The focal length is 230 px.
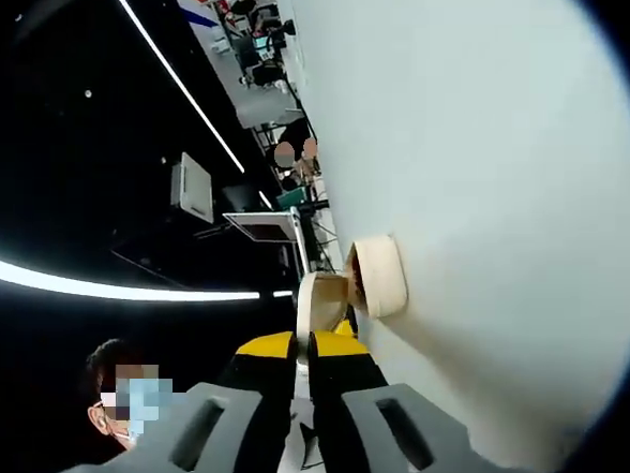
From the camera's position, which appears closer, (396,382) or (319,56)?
(396,382)

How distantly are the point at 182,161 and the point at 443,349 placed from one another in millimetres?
3634

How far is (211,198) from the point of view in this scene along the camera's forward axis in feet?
11.753

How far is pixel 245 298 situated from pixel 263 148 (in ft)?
13.167

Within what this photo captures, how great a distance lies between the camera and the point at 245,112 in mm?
5179

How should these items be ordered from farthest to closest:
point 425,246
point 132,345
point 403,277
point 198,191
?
point 198,191 > point 132,345 > point 403,277 > point 425,246

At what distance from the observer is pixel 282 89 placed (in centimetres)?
375.3

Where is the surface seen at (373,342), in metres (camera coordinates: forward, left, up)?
(0.365, -0.106, -0.190)

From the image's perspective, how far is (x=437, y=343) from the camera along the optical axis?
0.327 ft

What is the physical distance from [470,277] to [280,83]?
4786 millimetres

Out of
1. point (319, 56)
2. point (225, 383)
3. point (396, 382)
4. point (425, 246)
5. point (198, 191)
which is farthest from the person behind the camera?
point (198, 191)

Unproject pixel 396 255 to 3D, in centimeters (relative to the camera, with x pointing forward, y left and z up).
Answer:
(14.9, -5.7, -1.4)

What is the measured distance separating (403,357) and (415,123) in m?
0.185

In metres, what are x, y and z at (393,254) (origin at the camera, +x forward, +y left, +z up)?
(0.149, -0.054, -0.013)

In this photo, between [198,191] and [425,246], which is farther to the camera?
[198,191]

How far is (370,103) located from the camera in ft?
0.420

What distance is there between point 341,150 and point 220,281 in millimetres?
4137

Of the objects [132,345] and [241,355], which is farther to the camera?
[132,345]

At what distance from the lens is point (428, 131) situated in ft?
0.244

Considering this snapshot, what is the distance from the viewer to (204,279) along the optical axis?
345.7cm

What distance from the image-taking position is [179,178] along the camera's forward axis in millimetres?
2811

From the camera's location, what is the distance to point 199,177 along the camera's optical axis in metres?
3.324

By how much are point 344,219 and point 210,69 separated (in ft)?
19.009
